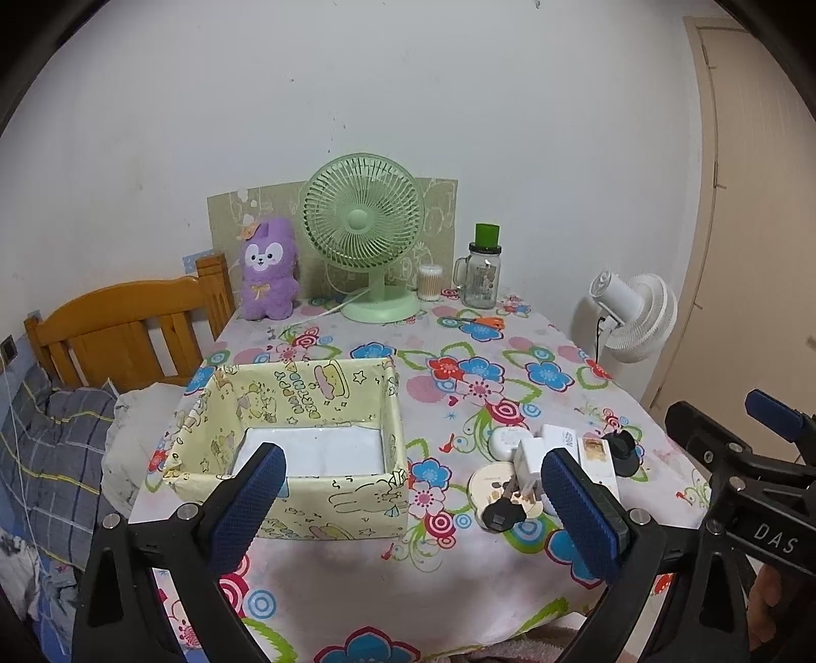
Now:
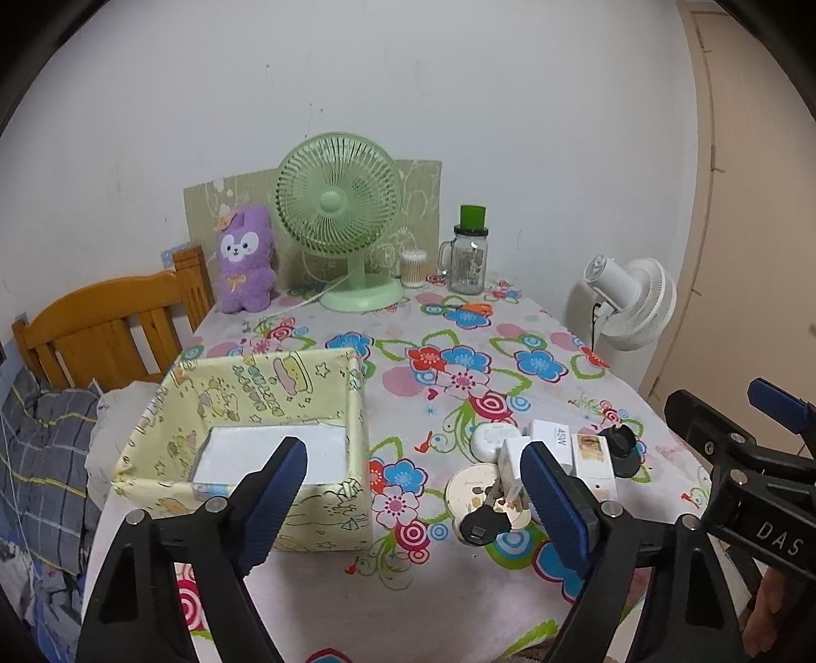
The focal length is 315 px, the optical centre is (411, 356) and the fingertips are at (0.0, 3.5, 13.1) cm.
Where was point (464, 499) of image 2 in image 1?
[485, 492]
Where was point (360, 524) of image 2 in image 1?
[401, 511]
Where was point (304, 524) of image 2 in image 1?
[353, 511]
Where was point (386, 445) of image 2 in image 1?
[413, 446]
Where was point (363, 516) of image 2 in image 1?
[405, 503]
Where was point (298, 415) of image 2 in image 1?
[333, 418]
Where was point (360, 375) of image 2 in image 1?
[395, 382]
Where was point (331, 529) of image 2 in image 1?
[375, 516]
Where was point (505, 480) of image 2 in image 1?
[520, 477]
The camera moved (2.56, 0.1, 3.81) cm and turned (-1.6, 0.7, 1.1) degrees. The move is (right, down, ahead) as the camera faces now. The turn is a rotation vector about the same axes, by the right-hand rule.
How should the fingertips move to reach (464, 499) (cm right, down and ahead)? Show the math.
In image 1: (485, 492)
Lens distortion: too large to triangulate
Depth by eye ≈ 25.0 cm
Right of the camera ≈ 4.7 cm
Down from the camera ≈ 12.4 cm
From the fingertips = (right, down, depth) - fingertips = (4.7, 12.4, 25.0) - (0.0, 3.5, 13.1) = (4.7, 8.9, 11.9) cm
If I closed now, would that point be between the fingertips? no
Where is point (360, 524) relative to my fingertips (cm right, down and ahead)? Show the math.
In image 1: (401, 511)
Lens distortion: too large to triangulate
Depth by eye ≈ 18.5 cm
Right of the camera ≈ -3.3 cm
Down from the camera ≈ 11.1 cm
From the fingertips = (right, down, depth) - fingertips = (-3.3, 11.1, 18.5) - (0.0, 3.5, 13.1) = (-3.3, 7.6, 5.4) cm
If I closed now, would that point be between the fingertips? no
